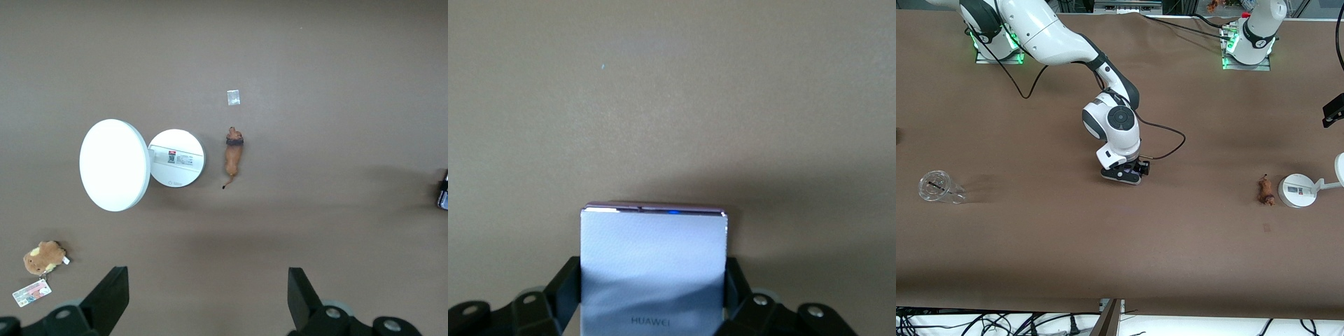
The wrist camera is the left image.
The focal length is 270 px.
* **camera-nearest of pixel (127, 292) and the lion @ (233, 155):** Pixel (127, 292)
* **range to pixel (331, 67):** 0.547 m
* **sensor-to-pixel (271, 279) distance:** 0.594 m
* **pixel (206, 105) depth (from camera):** 0.564 m
